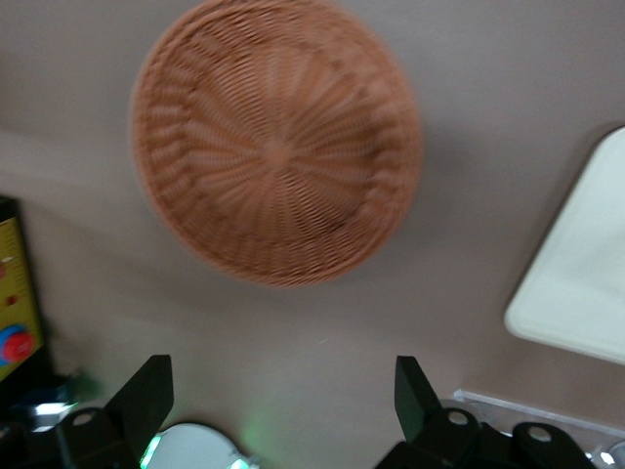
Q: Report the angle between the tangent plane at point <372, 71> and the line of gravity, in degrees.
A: 40
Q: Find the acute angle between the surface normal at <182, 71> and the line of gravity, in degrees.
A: 55
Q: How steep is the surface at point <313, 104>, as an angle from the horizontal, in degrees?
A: 1
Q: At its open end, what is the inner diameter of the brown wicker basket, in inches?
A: 11
